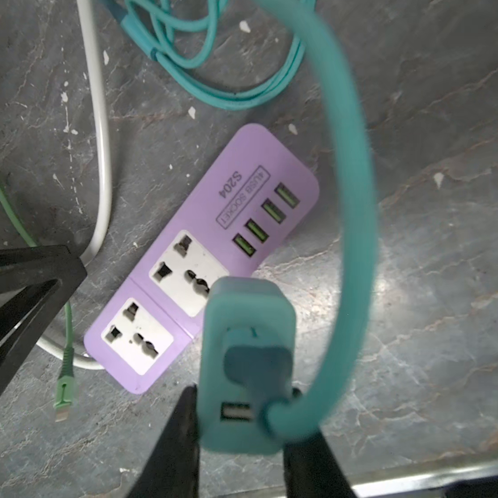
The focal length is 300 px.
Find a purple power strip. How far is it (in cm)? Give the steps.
Pixel: (196, 253)
Edge pixels: (104, 366), (290, 152)
Size in the image = √((290 - 104)² + (366 - 152)²) = 284 px
Real size ≈ 17.0 cm
Distance from the camera = focal length · real size / size in the image = 300 · 17.0 / 284 = 18.0 cm
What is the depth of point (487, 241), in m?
0.155
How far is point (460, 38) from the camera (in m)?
0.142
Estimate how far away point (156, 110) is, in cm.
17.9
